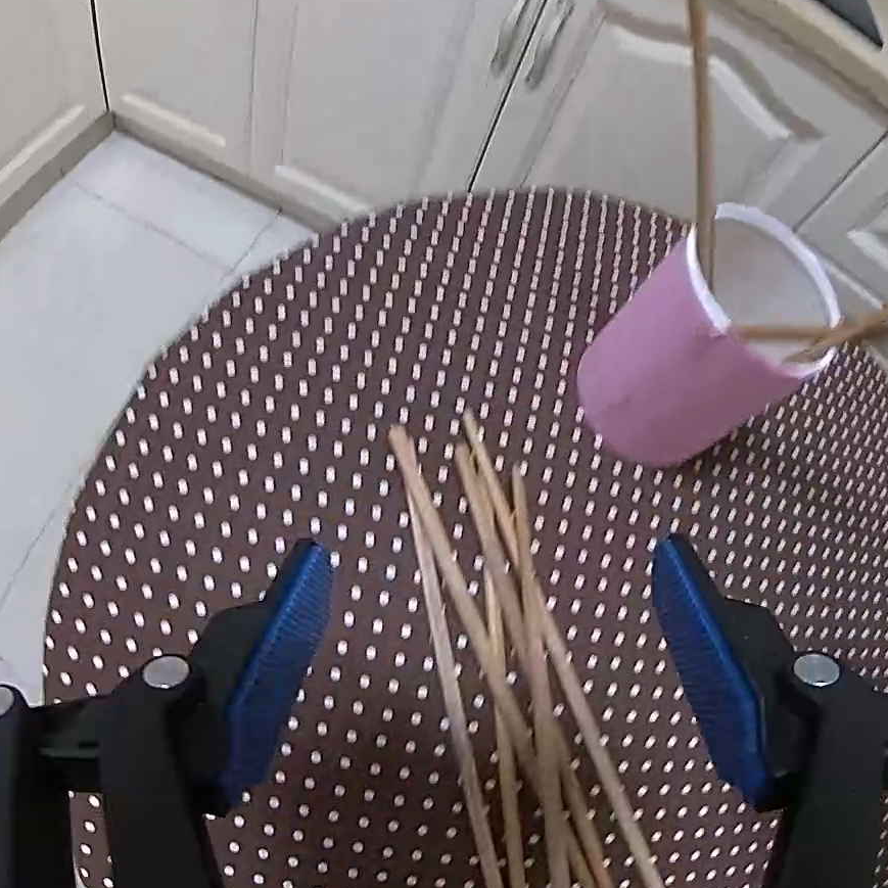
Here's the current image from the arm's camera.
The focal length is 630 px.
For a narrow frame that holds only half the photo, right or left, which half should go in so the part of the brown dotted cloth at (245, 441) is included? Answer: left
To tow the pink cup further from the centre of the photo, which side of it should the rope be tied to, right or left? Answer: right
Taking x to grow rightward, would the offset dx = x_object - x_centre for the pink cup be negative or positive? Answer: positive
